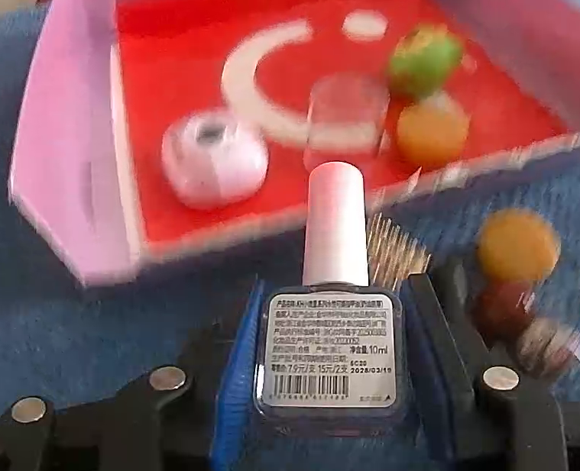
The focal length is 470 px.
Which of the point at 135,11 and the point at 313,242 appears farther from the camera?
the point at 135,11

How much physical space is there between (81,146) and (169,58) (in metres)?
0.100

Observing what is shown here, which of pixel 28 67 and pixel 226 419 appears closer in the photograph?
pixel 226 419

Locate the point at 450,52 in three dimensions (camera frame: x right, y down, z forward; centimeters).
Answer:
(9.4, -10.7, 25.1)

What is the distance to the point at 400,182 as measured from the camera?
0.745 ft

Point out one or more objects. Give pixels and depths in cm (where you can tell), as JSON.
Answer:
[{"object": "nail polish bottle", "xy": [333, 353], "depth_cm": 10.0}, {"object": "clear cup", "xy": [347, 120]}]

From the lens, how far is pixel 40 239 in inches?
7.86

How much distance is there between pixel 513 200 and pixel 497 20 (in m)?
0.178

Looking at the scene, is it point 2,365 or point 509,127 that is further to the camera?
point 509,127

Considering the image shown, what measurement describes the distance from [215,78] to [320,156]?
94 millimetres

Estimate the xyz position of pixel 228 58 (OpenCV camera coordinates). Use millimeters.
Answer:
(-41, -113, 287)

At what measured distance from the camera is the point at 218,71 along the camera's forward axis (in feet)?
0.916

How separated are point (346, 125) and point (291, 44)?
12.4 cm

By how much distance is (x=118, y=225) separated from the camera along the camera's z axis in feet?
0.675

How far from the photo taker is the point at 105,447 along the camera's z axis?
0.063 meters

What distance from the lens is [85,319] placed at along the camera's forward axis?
7.02 inches

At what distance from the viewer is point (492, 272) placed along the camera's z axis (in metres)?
0.183

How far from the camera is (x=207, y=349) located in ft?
0.293
